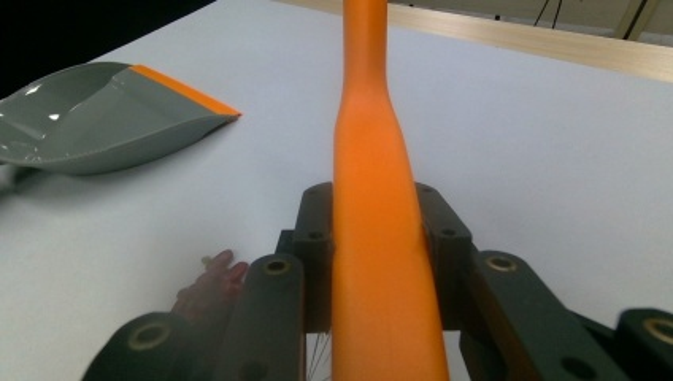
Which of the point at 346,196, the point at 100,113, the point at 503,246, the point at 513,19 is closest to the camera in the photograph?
the point at 346,196

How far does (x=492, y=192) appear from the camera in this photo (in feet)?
0.656

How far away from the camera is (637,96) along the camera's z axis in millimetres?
241

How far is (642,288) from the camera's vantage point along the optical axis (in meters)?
0.153

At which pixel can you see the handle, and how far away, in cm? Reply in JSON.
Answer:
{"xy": [380, 238], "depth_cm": 8.2}

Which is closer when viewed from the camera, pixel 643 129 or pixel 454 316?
pixel 454 316

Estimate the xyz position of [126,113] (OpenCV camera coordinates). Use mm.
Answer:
(-189, -69, 308)

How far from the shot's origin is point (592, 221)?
17.9 cm

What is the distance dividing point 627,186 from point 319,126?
19.5cm

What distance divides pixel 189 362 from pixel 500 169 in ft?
0.671

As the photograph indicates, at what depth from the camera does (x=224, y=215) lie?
0.214 metres

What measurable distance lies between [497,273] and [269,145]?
0.695 feet

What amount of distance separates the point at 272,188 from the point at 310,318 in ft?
0.510

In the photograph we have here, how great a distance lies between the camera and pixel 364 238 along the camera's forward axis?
0.272ft

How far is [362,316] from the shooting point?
68 millimetres

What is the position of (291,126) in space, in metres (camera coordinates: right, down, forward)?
(-0.035, -0.049, 0.268)

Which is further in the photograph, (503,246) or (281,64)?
(281,64)

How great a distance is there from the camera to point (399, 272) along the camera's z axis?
2.98 inches
